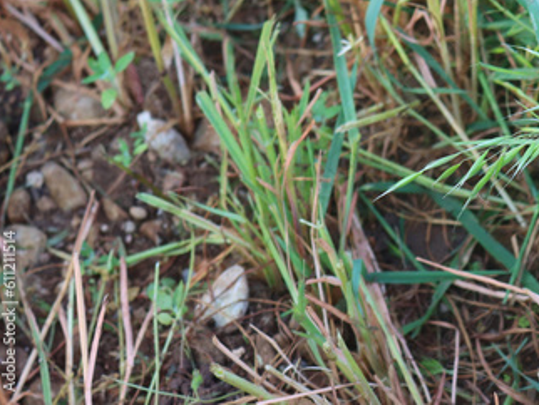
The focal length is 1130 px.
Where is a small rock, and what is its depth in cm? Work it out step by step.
Position in the image: (226, 297)
Endpoints: (215, 323), (241, 266)
Size in pixels = sqrt((241 - 215)^2 + (323 - 266)^2) = 63 px
Physical size: about 3.5 cm
Depth = focal length * physical size / size in pixels = 1130 * 3.5 / 63 = 62.8 cm
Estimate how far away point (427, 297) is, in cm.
64.8
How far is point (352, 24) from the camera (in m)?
0.714
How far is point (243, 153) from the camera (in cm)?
59.8
